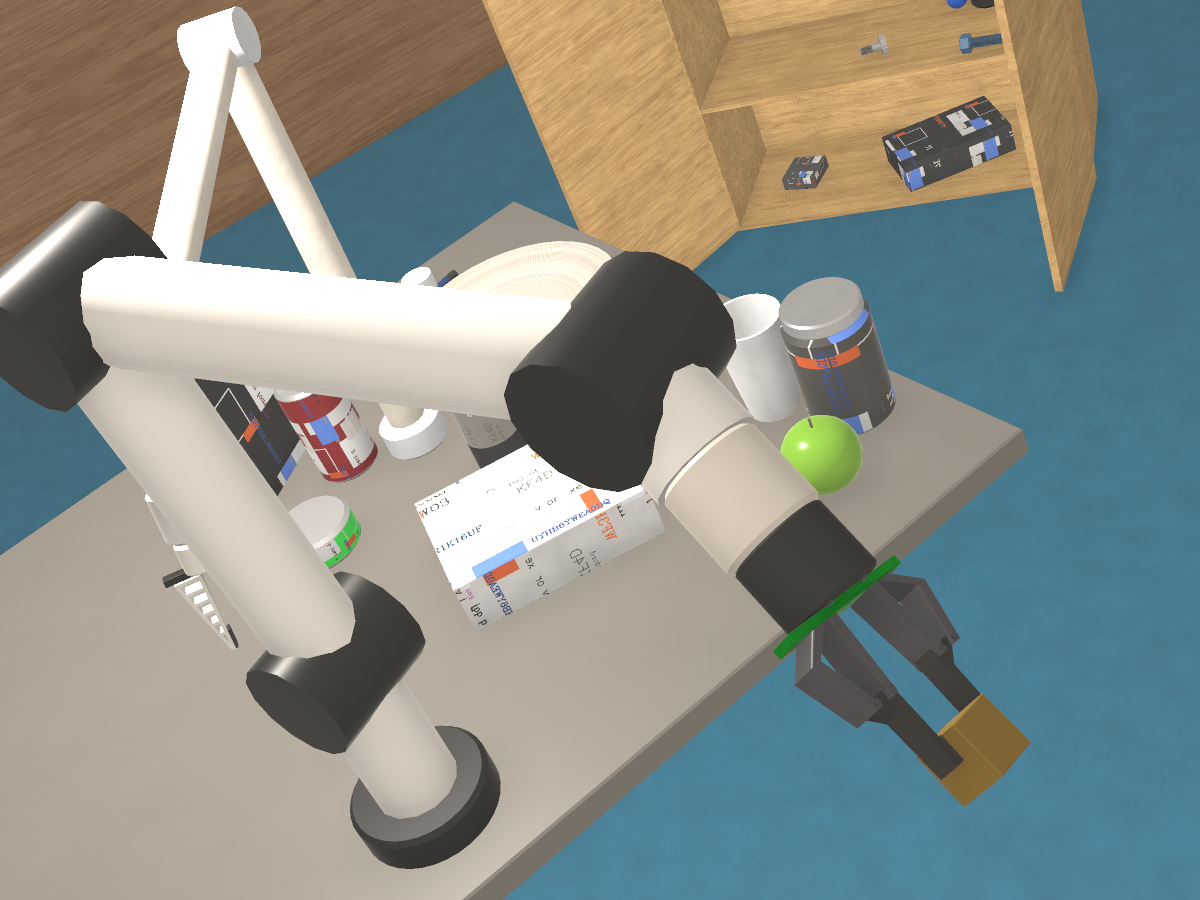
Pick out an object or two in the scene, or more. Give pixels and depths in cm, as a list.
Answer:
- jar (837, 353): 138.3 cm
- box (528, 532): 141.4 cm

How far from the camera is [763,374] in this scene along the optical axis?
146.2 cm

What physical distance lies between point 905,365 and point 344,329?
198.5cm

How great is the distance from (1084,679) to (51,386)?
1553 mm

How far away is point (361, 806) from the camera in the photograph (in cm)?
125.9

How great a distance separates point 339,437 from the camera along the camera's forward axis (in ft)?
5.385

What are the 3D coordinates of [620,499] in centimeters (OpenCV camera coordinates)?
(1.8, 4.4, 140.5)

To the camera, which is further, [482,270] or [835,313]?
[482,270]

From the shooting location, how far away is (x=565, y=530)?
4.589 ft

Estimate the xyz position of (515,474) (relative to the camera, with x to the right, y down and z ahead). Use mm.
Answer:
(-80, 23, 1487)

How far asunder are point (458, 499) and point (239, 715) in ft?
0.927

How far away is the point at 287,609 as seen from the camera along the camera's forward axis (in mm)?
1099

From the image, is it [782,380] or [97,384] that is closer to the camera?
[97,384]

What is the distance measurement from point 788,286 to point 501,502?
1705 millimetres

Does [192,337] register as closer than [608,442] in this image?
No

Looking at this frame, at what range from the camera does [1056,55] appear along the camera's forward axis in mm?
2708

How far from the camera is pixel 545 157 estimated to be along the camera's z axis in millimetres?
3844

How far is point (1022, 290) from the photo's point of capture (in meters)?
2.800
